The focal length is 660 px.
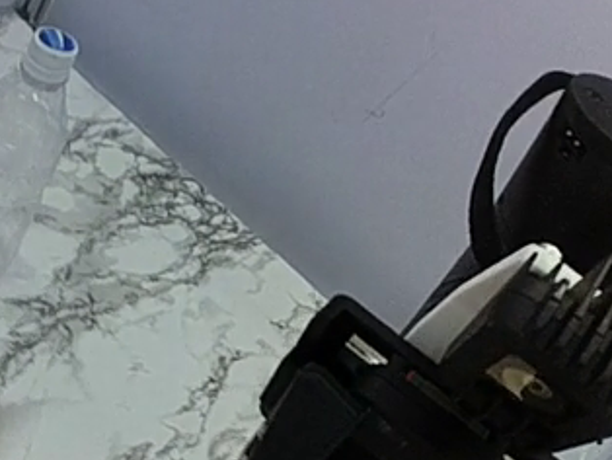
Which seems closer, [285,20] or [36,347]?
[36,347]

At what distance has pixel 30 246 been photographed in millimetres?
524

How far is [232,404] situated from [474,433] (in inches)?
15.54

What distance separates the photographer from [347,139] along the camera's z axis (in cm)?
71.4

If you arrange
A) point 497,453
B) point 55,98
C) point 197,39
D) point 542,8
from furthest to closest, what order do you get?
point 197,39
point 542,8
point 55,98
point 497,453

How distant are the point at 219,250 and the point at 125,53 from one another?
301 mm

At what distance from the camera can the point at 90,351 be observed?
490mm

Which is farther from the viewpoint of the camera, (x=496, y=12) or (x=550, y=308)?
(x=496, y=12)

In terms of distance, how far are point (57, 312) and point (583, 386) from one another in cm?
45.7

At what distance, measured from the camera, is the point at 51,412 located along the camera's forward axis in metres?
0.433

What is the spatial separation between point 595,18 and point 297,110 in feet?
1.100

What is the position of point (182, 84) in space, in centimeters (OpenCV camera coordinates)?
(-14.9, -17.4, 77.0)

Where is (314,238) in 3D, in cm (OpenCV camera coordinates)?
(1.0, 1.0, 77.1)

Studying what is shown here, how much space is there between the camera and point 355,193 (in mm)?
732

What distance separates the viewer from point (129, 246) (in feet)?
1.958

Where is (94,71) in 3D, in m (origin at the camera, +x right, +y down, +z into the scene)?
(-0.277, -0.207, 0.815)

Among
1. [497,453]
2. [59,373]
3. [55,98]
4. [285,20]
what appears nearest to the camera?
[497,453]

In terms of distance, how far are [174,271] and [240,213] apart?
200 millimetres

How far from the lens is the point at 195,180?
28.83 inches

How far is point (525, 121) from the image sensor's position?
2.065 feet

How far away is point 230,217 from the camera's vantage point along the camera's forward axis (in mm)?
718

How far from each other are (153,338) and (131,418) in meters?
0.085

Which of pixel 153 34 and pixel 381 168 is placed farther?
pixel 153 34
